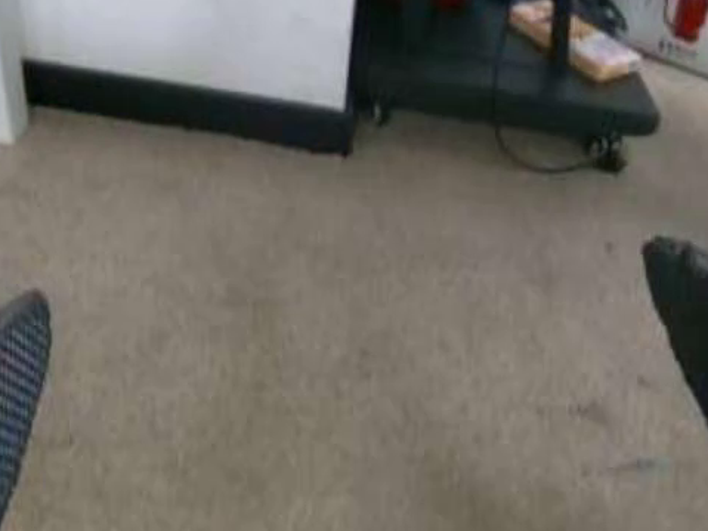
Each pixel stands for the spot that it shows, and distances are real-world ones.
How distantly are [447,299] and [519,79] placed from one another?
1.079 ft

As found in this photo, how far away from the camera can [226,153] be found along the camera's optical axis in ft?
3.015

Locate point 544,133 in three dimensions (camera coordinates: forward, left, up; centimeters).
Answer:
(107.0, -27.6, 14.3)

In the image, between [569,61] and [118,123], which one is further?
[569,61]

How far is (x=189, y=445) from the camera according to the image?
60.0cm

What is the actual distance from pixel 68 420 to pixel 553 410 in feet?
1.437

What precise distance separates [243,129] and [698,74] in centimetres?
84.0

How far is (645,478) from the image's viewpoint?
655mm

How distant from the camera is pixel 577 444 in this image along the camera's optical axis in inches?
26.39

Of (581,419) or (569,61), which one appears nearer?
(581,419)

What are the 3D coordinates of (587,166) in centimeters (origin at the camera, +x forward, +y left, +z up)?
(102.6, -32.2, 10.3)

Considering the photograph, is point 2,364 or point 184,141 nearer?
point 2,364

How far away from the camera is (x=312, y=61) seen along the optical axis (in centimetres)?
90.2

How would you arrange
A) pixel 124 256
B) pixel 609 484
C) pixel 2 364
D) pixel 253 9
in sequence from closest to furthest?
pixel 2 364, pixel 609 484, pixel 124 256, pixel 253 9

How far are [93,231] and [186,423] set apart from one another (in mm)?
252

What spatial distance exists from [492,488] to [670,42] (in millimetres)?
910

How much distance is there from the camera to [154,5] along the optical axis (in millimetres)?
875

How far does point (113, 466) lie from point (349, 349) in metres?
0.241

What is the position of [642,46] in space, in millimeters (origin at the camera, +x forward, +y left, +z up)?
(1326, -514, 294)

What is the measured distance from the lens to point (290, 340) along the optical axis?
27.75 inches

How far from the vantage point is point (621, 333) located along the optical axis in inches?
30.97

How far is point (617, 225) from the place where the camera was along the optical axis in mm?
934

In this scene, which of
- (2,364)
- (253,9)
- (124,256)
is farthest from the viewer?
(253,9)
